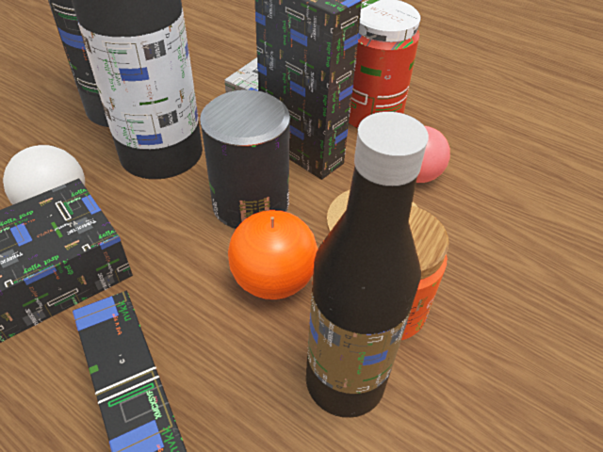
Is the jar seen at (383, 58) set back farther from the camera than the bottle seen at (366, 271)? Format: JSON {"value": true}
For this image, determine the depth of pixel (210, 308). Use centimeters. Format: JSON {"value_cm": 43.6}
What is the distance between the camera and the ball seen at (39, 171), in centimeters? Format: JSON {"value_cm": 45.1}
Give me the range from the camera to pixel (401, 294). Use centimeters. Format: JSON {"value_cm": 27.5}
which one closer to camera, the can seen at (246, 154) or pixel (39, 123)? Format: JSON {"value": "can seen at (246, 154)"}
Between the bottle seen at (366, 271) and the ball seen at (39, 171), how far is it, in centimeters? Format: JSON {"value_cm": 32.6}
depth check: pixel (328, 318) vs pixel (74, 69), which is farther
Format: JSON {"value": "pixel (74, 69)"}
